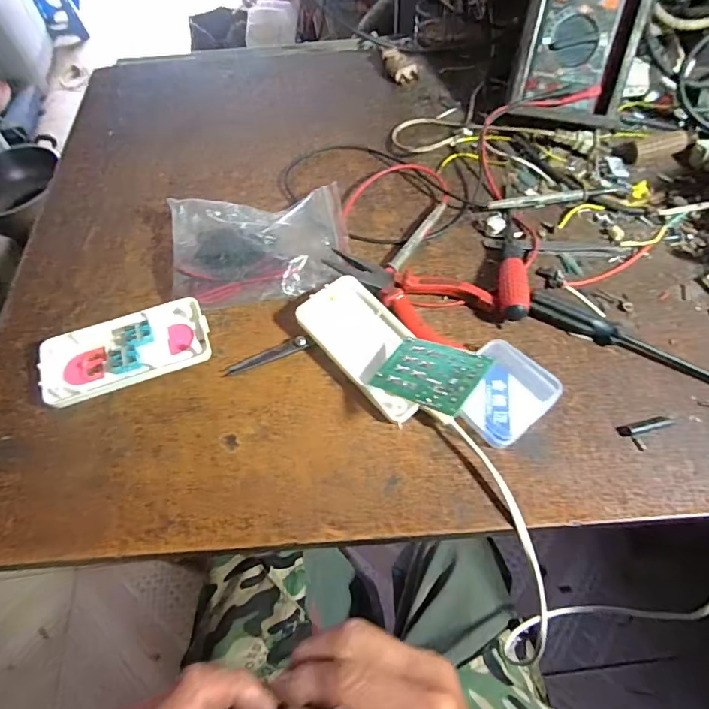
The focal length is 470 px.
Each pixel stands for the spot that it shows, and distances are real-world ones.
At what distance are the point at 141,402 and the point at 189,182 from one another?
25.1 cm

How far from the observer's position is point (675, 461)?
0.34m

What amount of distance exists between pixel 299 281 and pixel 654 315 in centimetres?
30.6

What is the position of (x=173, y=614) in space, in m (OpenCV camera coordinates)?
(-0.393, 0.563, 1.024)

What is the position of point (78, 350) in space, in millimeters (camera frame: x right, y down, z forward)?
(-224, -3, 383)

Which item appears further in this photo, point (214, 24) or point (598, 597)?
point (214, 24)

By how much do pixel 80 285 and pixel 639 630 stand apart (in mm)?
1267

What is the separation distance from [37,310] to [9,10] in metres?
2.36

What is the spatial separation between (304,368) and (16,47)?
2.50 meters

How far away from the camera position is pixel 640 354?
15.08 inches

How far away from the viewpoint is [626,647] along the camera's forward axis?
1.03 m

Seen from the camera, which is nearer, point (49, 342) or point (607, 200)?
point (49, 342)

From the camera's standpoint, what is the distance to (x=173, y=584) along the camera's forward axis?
3.468 ft

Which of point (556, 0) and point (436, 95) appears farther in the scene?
point (436, 95)

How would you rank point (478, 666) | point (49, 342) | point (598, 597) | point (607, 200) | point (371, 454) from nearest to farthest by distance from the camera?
point (371, 454) < point (49, 342) < point (607, 200) < point (478, 666) < point (598, 597)

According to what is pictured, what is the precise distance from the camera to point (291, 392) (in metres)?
0.37

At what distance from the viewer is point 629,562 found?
1.04 m

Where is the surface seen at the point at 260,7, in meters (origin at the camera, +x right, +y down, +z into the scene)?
(-0.347, -1.274, 1.739)

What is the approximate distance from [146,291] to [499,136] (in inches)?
15.58

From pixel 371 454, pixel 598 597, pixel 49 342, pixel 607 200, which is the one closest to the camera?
pixel 371 454

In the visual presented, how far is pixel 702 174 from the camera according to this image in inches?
19.15

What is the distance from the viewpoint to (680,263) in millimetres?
428

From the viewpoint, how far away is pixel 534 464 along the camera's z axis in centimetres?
34.0
